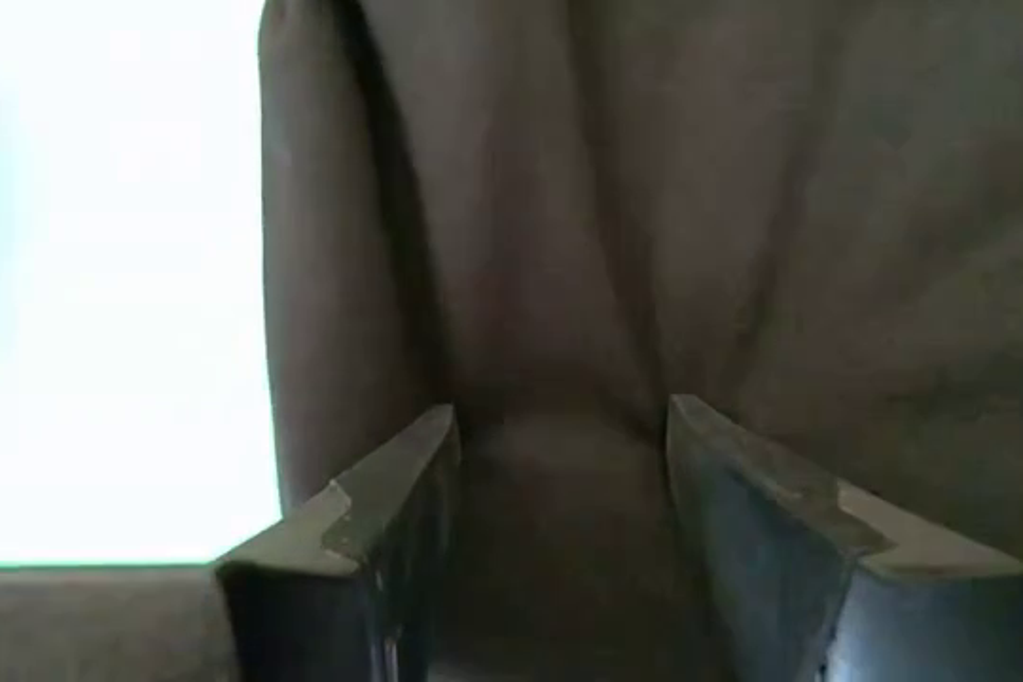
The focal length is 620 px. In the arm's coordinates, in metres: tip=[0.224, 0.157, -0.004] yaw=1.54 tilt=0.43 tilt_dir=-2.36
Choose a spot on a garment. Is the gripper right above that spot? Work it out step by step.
Garment: pixel (745, 201)
Going straight down, the gripper lands at: (569, 436)
Error right in the image: about 0.030 m
Error up in the image: about 0.044 m
Image right, in the arm's axes = (cos(yaw), sin(yaw)) = (cos(1.54), sin(1.54)) = (0.031, 1.000)
Image up, in the arm's axes = (-sin(yaw), cos(yaw)) = (-1.000, 0.031)
Move = error right * image right + error up * image up = 0.030 * (0.031, 1.000) + 0.044 * (-1.000, 0.031) = (-0.043, 0.031) m
Goal = tip + move = (0.224, 0.157) + (-0.043, 0.031) = (0.181, 0.188) m
Length of the move = sqrt((-0.043)^2 + 0.031^2) = 0.053 m
Lined up (within 0.02 m)? 0.053 >= 0.02, so no
